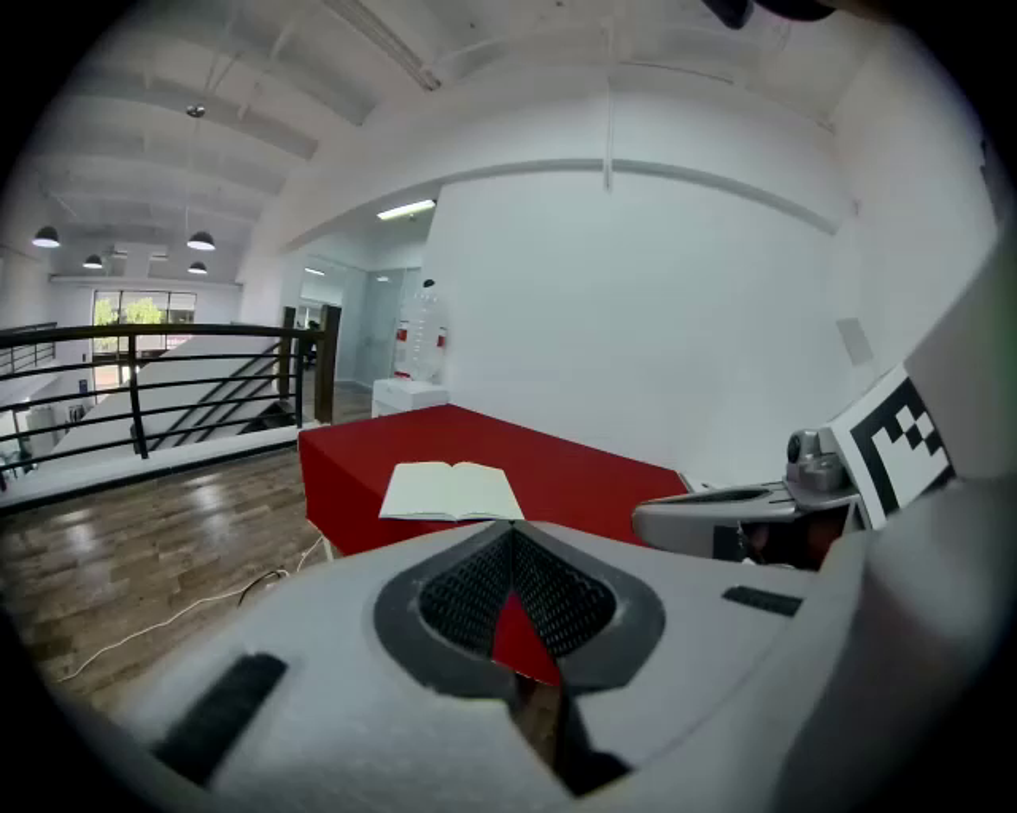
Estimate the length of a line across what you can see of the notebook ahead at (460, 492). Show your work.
Real size ≈ 29.9 cm
Edge pixels: (386, 492), (514, 492)
Size in pixels = 514 − 386 = 128 px
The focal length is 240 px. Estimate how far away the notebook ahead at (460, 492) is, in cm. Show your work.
Distance from the camera = focal length × real size ÷ size in pixels = 240 × 29.9 ÷ 128 = 56.1 cm
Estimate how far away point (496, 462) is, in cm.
74.4
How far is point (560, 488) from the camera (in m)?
0.655
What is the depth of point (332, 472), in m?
0.535
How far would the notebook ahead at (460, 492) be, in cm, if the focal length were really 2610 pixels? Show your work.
Distance from the camera = focal length × real size ÷ size in pixels = 2610 × 29.9 ÷ 128 = 609.7 cm
